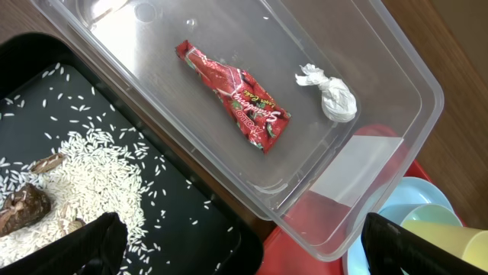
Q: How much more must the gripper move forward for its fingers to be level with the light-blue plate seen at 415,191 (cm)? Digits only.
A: 19.3
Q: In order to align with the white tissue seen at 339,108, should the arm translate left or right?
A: right
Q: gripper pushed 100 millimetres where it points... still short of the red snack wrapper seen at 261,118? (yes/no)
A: yes
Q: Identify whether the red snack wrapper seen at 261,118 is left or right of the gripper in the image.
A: right
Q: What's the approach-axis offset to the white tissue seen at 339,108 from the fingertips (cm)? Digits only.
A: 18.9
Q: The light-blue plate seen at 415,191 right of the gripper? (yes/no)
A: yes
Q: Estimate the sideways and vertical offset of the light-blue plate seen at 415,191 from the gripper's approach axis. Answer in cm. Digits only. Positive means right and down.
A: [23.0, 13.5]
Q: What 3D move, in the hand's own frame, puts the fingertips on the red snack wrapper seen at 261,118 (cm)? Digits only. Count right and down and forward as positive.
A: [1.9, 2.3, 17.2]
